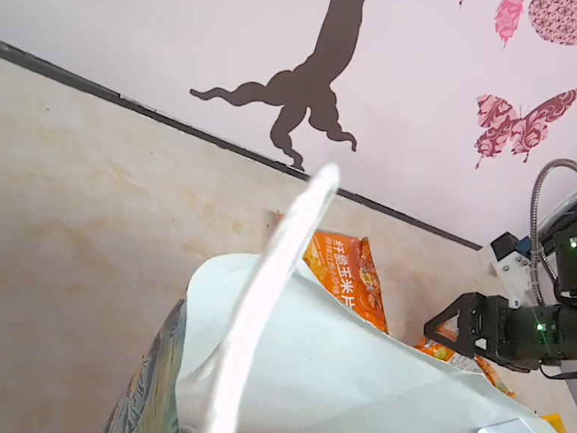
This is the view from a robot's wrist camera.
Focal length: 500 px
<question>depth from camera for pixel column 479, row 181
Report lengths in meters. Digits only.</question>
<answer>0.86</answer>
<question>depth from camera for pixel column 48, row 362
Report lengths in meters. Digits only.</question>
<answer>0.38</answer>
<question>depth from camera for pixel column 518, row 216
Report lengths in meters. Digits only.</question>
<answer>0.95</answer>
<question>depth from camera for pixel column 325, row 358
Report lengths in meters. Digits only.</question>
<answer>0.23</answer>
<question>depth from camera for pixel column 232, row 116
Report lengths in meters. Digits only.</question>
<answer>0.68</answer>
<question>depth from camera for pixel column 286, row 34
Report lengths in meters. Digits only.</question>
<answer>0.62</answer>
